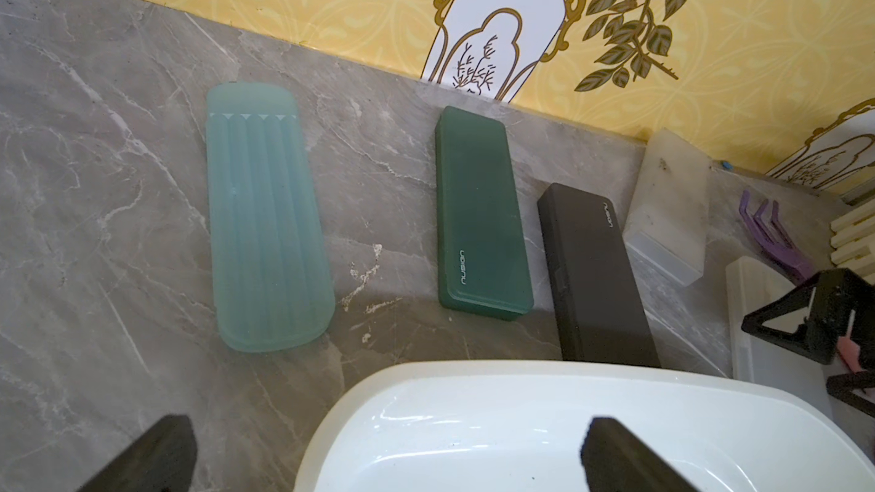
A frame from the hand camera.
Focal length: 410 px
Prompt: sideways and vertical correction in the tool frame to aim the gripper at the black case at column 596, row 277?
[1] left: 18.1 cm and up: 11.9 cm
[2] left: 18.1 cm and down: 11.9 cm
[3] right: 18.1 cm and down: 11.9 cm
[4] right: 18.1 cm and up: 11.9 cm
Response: [3] right: 18.1 cm and down: 11.9 cm

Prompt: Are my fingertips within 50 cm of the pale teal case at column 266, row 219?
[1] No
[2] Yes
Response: [2] Yes

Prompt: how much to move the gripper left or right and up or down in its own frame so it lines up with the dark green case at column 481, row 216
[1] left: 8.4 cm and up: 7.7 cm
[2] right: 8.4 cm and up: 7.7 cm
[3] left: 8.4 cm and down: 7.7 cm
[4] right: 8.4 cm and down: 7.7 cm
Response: [4] right: 8.4 cm and down: 7.7 cm

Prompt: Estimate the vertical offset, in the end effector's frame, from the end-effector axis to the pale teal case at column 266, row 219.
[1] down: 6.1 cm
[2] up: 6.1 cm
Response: [1] down: 6.1 cm

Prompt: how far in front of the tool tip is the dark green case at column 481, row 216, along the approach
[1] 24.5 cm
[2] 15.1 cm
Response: [1] 24.5 cm

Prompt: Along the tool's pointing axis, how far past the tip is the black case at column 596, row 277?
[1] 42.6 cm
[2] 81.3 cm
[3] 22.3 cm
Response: [3] 22.3 cm

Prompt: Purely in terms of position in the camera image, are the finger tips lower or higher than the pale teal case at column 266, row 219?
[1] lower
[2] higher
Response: [1] lower

